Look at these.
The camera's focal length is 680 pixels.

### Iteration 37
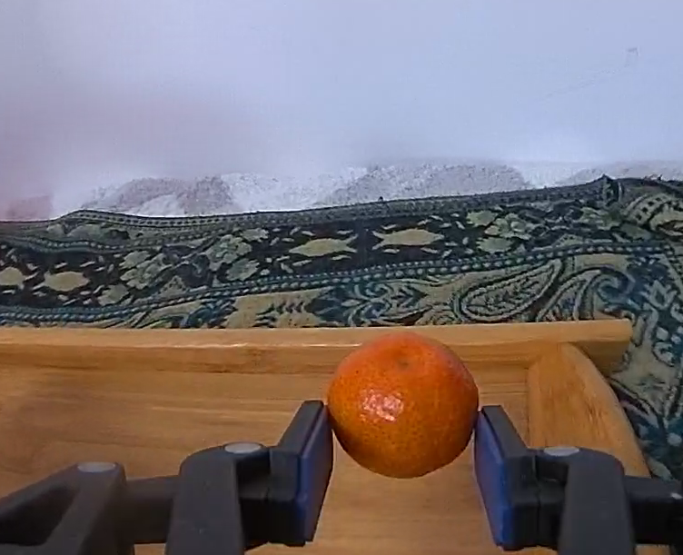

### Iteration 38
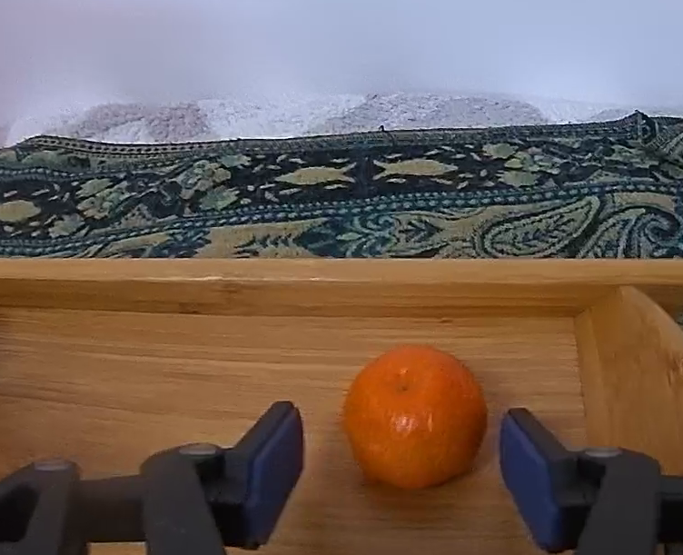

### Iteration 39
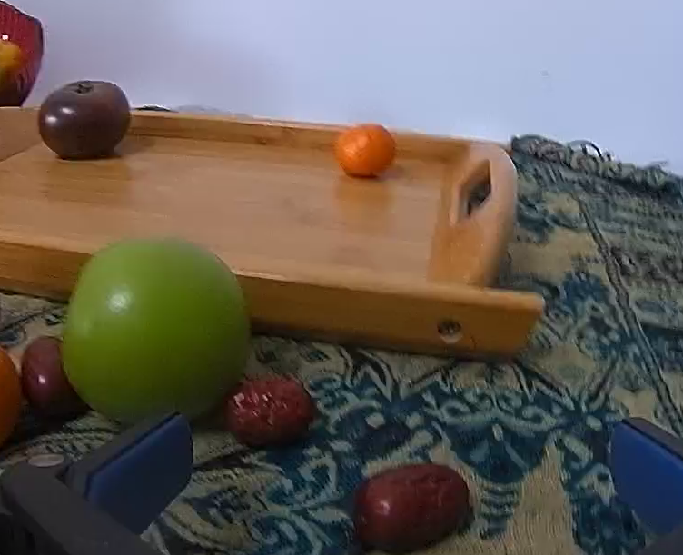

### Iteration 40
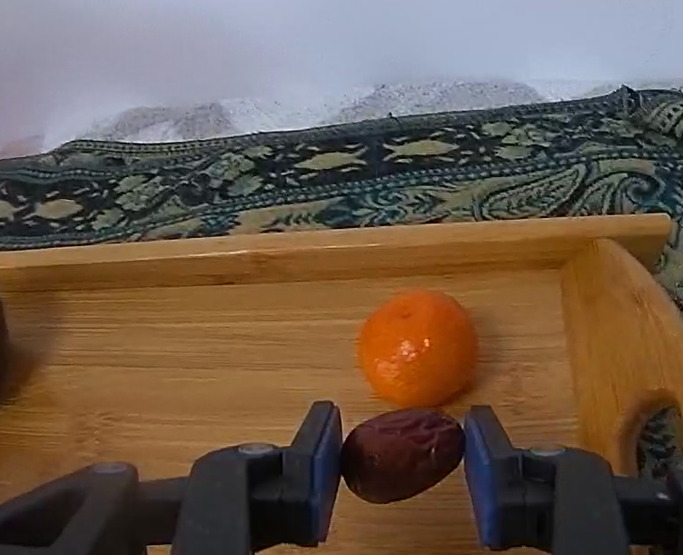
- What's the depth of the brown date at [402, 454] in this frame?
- 13.2cm.
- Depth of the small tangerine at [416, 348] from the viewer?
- 19.7cm.
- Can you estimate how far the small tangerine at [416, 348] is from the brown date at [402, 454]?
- 6.8cm.
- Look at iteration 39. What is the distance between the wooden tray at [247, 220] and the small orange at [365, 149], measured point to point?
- 9.9cm.
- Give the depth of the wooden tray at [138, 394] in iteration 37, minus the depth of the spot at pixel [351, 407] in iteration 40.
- 7.7cm.
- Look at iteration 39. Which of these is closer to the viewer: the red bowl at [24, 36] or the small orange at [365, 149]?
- The small orange.
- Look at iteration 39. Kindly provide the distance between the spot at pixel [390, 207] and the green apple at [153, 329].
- 20.6cm.
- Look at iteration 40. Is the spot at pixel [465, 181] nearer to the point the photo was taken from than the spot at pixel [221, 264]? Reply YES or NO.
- NO.
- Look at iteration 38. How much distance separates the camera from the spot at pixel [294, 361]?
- 21.4cm.
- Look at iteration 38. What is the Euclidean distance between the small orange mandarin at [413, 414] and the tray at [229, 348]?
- 8.1cm.
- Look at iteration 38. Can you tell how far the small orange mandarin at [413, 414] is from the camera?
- 16.3cm.
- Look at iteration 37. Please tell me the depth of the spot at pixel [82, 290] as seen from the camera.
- 39.1cm.
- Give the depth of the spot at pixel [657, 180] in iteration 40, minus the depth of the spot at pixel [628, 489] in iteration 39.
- 17.0cm.
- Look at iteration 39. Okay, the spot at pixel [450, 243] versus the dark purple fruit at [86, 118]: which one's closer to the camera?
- The spot at pixel [450, 243].
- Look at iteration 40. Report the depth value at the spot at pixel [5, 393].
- 25.2cm.
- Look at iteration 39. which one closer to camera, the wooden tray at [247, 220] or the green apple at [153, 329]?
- The green apple.
